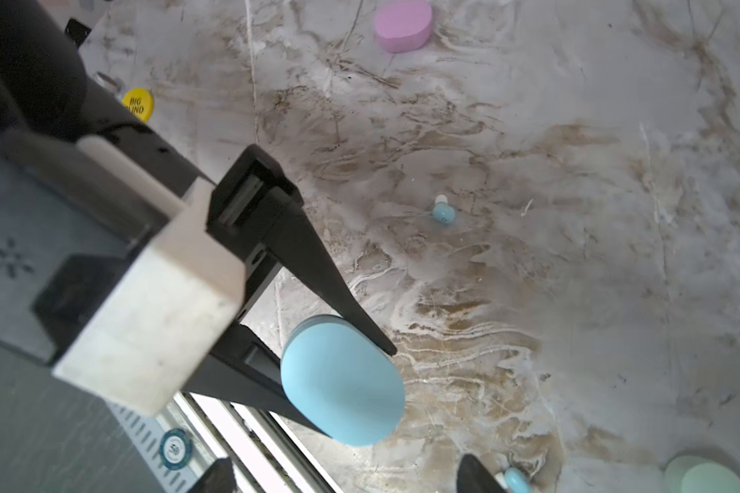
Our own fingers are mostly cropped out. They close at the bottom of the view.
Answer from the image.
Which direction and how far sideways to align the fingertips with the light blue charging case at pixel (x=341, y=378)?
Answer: Left: 3 millimeters
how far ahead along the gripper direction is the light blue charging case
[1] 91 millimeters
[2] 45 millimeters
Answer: 2
